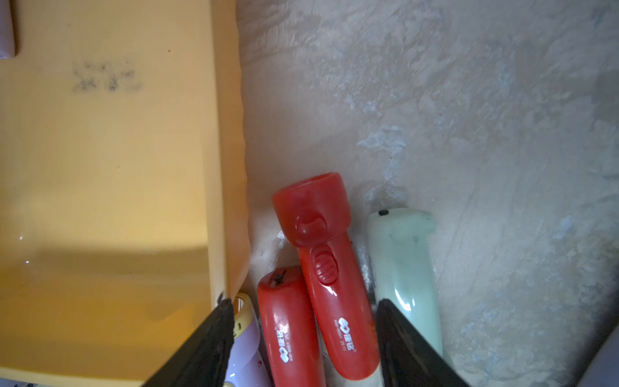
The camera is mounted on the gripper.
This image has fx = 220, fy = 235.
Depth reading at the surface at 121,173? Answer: Approximately 180 mm
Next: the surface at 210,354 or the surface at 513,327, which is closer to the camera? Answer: The surface at 210,354
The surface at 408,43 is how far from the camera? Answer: Approximately 142 mm
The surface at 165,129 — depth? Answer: Approximately 171 mm
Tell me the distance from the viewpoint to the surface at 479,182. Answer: Approximately 146 mm
